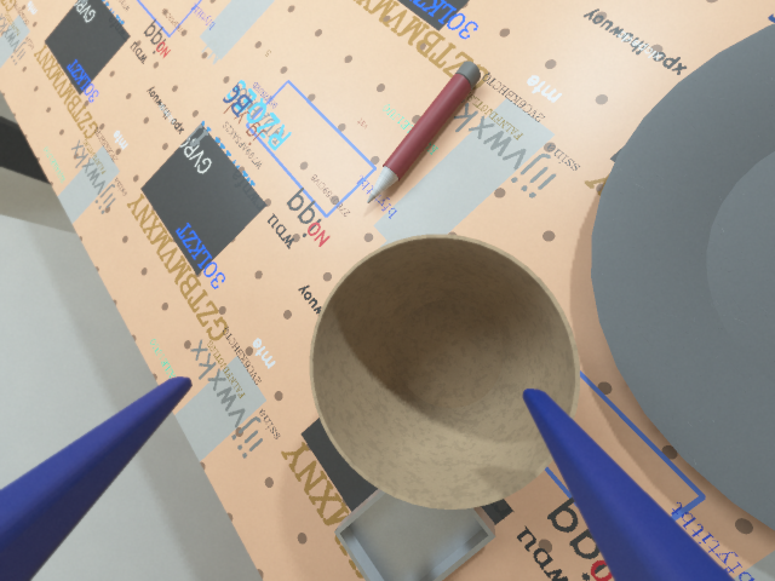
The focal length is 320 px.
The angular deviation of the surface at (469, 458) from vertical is 9 deg.
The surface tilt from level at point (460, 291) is 65 deg.
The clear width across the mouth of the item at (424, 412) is 9.5 cm.
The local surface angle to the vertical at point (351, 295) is 3 deg.
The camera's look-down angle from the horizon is 73 deg.
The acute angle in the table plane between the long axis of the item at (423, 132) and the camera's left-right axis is 49 deg.
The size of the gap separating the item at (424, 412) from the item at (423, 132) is 6.8 cm.
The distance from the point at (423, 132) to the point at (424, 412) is 17.0 cm.
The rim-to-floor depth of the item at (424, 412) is 7.5 cm.
